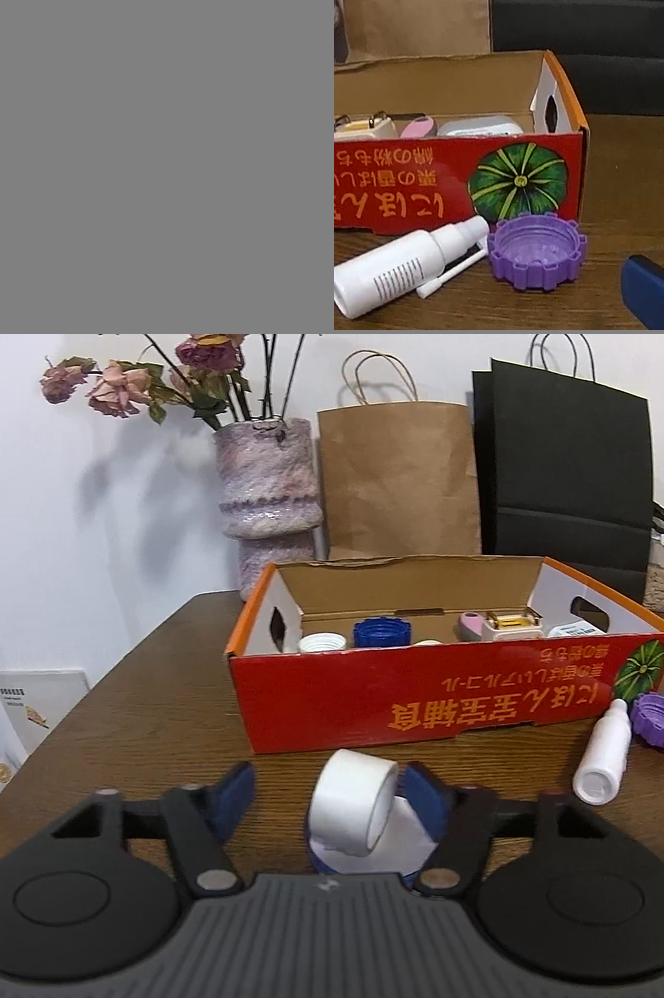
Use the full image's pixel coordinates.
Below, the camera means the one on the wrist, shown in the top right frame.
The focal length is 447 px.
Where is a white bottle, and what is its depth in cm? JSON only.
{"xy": [410, 269], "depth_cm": 22.6}
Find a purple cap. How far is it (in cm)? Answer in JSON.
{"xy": [537, 250], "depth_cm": 23.9}
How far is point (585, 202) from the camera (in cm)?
31.9
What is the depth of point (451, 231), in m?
0.253
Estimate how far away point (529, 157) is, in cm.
25.7
